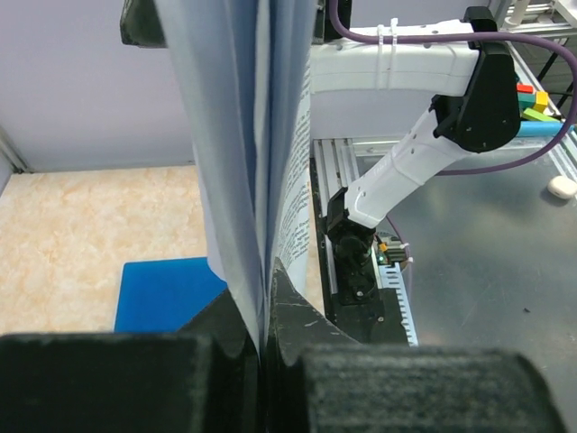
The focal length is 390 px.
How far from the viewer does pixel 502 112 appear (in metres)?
0.410

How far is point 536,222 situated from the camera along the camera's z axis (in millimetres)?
789

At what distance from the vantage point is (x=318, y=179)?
86.2cm

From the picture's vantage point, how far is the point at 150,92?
79.7cm

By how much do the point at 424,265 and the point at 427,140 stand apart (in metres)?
0.320

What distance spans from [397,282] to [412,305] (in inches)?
1.84

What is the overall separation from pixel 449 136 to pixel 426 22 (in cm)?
37.3

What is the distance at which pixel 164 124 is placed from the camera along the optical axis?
33.96 inches

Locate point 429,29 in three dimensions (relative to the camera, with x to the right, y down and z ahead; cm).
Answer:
(13.9, -18.6, 39.5)

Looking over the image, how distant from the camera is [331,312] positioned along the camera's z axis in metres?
0.680

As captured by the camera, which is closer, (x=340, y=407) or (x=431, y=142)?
(x=340, y=407)

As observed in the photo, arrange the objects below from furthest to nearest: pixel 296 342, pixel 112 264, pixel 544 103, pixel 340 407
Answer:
pixel 544 103 > pixel 112 264 > pixel 296 342 > pixel 340 407

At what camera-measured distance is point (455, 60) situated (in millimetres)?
387

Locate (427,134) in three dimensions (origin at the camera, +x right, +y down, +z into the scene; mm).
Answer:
(167, -99, 482)

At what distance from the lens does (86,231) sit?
0.783m

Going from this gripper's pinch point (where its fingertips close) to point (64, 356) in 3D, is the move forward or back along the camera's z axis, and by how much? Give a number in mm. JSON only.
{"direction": "back", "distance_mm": 117}

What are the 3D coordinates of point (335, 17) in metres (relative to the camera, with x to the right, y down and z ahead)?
(0.043, -0.182, 0.359)

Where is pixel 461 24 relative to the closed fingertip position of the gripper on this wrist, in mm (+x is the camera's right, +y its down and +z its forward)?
(183, -212, 253)

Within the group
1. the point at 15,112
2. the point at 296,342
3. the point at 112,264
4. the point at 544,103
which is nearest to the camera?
the point at 296,342

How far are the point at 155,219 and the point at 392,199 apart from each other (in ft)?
1.597

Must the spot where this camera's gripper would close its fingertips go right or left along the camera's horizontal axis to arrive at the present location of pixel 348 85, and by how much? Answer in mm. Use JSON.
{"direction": "right", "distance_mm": 73}

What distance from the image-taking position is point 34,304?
68.5cm

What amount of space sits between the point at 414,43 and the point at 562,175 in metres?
0.661

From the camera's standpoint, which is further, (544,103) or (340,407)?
(544,103)

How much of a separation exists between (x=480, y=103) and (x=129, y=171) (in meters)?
0.739

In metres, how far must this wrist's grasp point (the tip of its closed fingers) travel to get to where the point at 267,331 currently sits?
0.068

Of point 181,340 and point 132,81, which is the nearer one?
point 181,340
